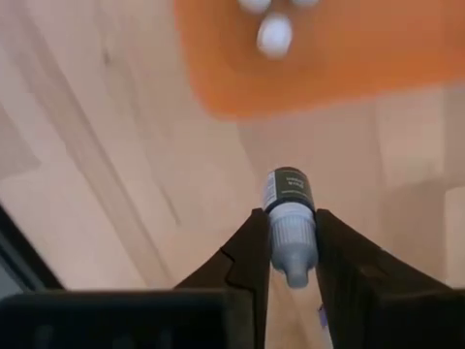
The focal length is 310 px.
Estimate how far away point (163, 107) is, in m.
0.204
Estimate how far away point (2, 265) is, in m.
0.245
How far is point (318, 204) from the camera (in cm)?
24.5
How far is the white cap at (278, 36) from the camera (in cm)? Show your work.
True size ~ 1.7 cm
Opposite edges: (259, 30), (291, 41)
Apparent size = sqrt((291 - 259)**2 + (41 - 30)**2) = 34 px
Distance from the camera = focal length * true size / apparent size = 310 * 1.7 / 34 = 15.5 cm
